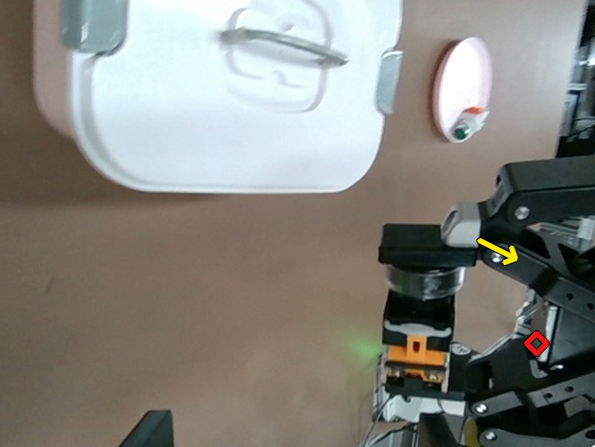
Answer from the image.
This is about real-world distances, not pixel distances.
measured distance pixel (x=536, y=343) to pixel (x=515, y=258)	4.6 centimetres
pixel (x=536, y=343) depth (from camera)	20.0 centimetres
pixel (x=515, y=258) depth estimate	17.9 centimetres
